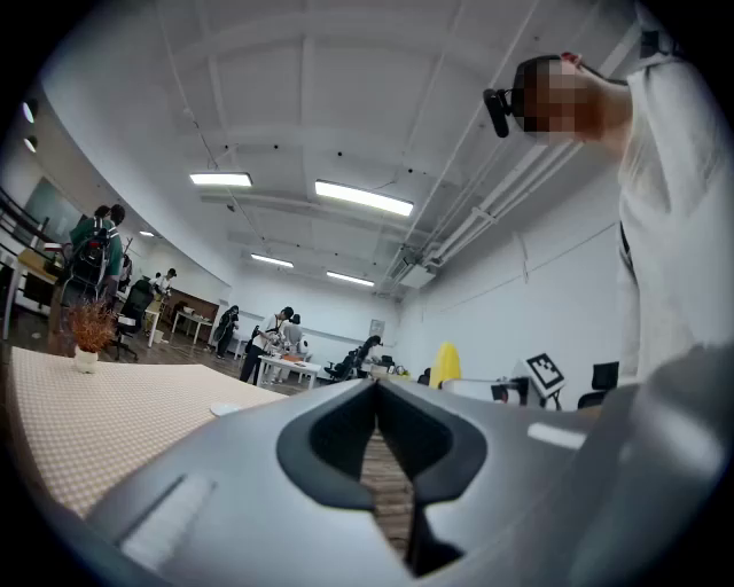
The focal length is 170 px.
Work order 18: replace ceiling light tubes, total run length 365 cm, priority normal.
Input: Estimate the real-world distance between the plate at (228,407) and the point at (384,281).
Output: 4.51 meters
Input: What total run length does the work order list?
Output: 365 cm
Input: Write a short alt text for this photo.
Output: Wide-angle gripper view of a busy white workroom
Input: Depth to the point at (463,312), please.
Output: 2.47 meters
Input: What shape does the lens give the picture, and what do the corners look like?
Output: Round fisheye view with black corners
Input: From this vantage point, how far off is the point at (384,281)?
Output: 4.88 meters
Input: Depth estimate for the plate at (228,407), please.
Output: 0.57 meters
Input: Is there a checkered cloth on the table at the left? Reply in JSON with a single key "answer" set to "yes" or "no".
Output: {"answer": "yes"}
